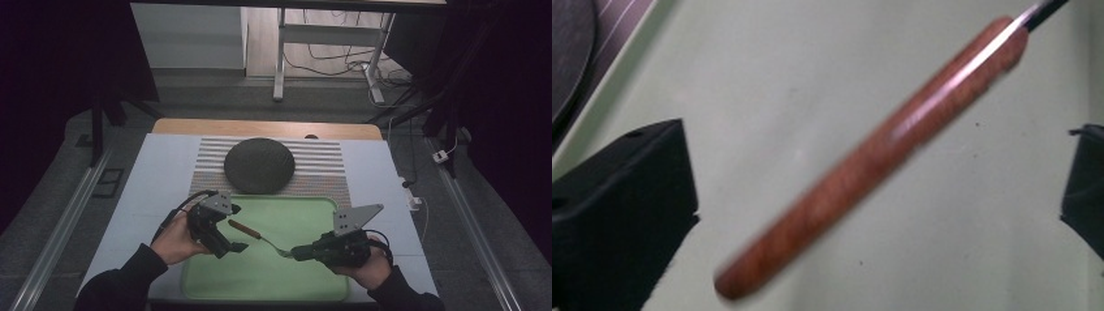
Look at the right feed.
How wide must the gripper open to fit around the wooden handle at (878,151)? A rough figure will do. Tell me briefly. -> 1 centimetre
Sanity check: how long is the wooden handle at (878,151) really? A rough figure will do. Tell me briefly. -> Best guess, 10 centimetres.
